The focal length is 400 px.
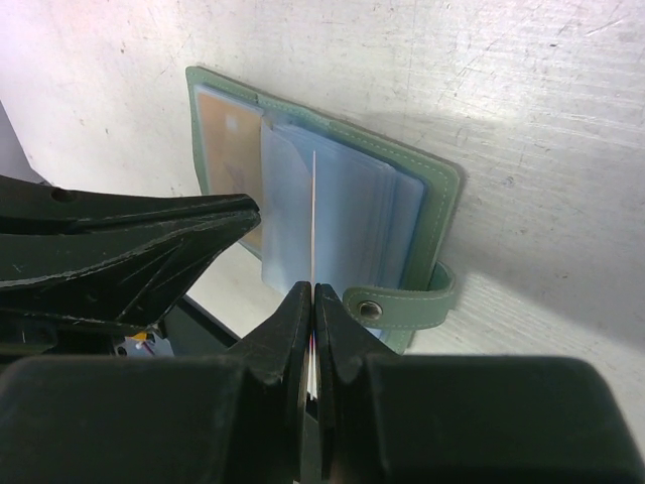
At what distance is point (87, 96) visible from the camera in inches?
13.01

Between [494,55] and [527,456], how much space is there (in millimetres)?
116

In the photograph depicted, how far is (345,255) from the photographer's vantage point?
0.173 m

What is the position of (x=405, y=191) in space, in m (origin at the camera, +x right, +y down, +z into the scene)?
(0.032, -0.018, 0.147)

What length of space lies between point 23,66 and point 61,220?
14.81 inches

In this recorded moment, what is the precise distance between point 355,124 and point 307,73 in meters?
0.030

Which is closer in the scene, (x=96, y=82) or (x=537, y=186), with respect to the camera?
(x=537, y=186)

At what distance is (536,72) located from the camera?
109mm

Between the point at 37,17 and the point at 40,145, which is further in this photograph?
the point at 40,145

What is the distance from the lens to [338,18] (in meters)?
0.143

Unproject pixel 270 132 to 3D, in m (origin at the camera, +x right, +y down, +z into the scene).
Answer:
(-0.022, -0.047, 0.172)

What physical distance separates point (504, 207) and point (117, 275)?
0.512 feet

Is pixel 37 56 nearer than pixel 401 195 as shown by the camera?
No

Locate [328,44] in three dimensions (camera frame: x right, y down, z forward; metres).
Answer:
(0.003, -0.075, 0.151)

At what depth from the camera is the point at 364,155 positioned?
15.3 cm

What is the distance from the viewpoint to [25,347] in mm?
139

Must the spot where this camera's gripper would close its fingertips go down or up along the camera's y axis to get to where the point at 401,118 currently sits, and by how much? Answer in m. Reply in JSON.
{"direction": "up", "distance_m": 0.063}

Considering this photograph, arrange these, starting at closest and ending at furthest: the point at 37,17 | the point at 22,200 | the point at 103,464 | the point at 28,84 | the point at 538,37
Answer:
1. the point at 103,464
2. the point at 538,37
3. the point at 22,200
4. the point at 37,17
5. the point at 28,84

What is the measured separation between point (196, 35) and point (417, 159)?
0.450ft

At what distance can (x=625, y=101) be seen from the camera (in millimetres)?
99

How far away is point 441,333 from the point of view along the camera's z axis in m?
0.177

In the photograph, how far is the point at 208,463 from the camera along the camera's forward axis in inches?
1.12

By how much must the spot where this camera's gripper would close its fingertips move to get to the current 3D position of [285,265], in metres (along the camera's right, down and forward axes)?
(-0.014, -0.006, 0.047)

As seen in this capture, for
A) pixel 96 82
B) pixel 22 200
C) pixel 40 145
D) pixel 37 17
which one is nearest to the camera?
pixel 22 200

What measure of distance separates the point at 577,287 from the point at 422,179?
6.2cm

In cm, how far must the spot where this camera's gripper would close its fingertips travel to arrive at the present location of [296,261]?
4.3

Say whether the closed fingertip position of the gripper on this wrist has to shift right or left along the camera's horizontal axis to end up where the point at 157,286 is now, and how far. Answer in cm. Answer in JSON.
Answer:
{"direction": "left", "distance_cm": 7.5}
